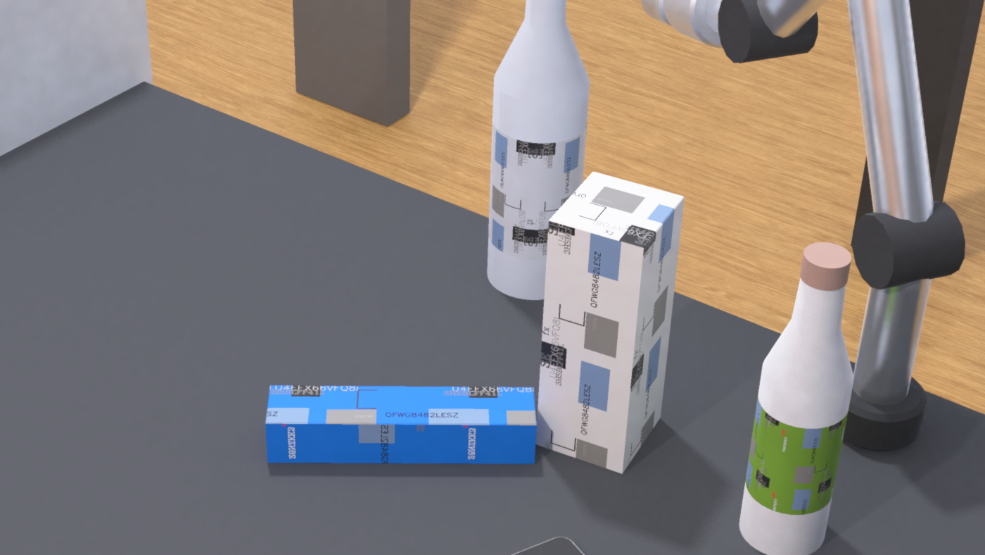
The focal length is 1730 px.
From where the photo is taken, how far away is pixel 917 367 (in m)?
2.503

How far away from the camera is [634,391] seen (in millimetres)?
1232

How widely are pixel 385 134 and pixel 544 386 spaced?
1.805 metres

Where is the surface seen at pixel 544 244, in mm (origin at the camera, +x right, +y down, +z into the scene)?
(42, -27, 1415)

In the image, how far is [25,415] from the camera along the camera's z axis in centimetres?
129.9

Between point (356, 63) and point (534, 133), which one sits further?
point (356, 63)

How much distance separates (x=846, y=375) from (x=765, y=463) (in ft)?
0.279

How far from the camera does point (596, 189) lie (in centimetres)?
121.2

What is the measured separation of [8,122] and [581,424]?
2.198 feet

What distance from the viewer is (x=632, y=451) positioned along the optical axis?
1274 millimetres

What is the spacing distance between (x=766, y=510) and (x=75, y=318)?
0.584m

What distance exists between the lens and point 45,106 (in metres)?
1.640

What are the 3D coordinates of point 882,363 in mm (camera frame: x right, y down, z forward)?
(285, 63, 1265)

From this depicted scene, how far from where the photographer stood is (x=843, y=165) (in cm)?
297.9

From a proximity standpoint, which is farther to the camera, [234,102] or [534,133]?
[234,102]

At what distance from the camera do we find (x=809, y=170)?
9.710 ft

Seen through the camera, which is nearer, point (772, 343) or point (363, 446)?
point (363, 446)
